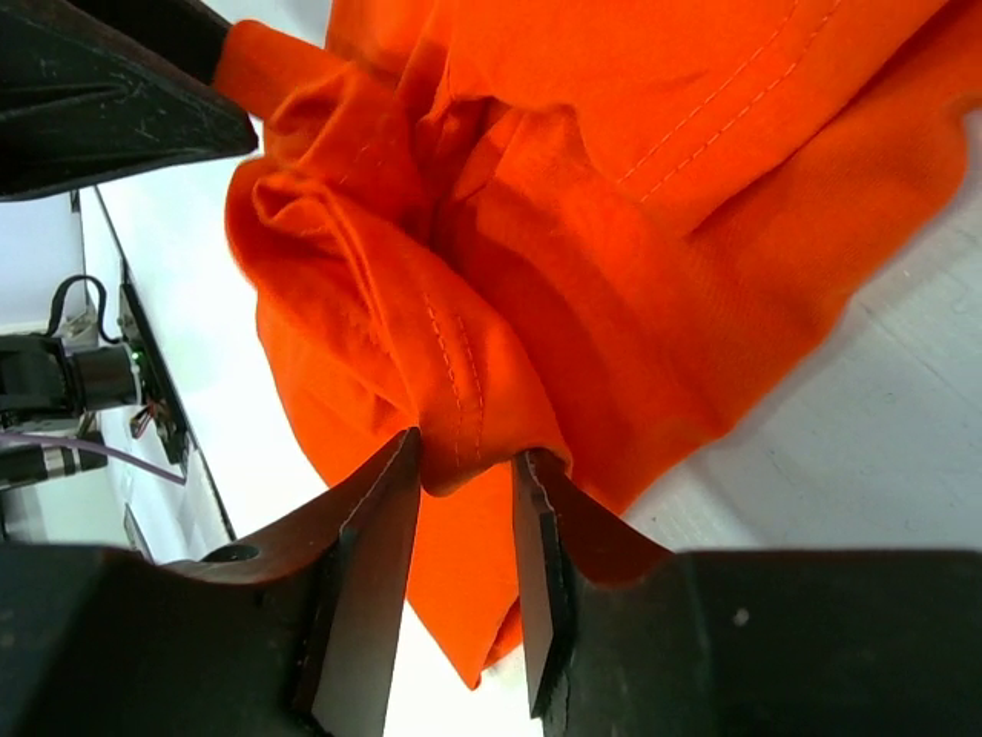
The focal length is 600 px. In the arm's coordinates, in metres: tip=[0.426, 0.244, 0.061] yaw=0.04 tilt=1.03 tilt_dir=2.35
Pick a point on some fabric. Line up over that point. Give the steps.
Fabric: pixel (550, 223)
Going straight down, the gripper lands at: (466, 444)
Offset right in the image ≈ -0.002 m
Offset up in the image ≈ 0.054 m
Image right, in the arm's axes = (cos(yaw), sin(yaw)) = (cos(0.04), sin(0.04)) = (0.999, 0.040)
Image up, in the arm's axes = (-sin(yaw), cos(yaw)) = (-0.040, 0.999)
Move = offset right × image right + offset up × image up = -0.002 × (0.999, 0.040) + 0.054 × (-0.040, 0.999) = (-0.004, 0.054) m
Target = tip + move = (0.426, 0.244) + (-0.004, 0.054) = (0.422, 0.298) m
Distance to move = √((-0.004)² + 0.054²) = 0.054 m
Lined up to begin with (within 0.02 m)? 0.054 ≥ 0.02, so no
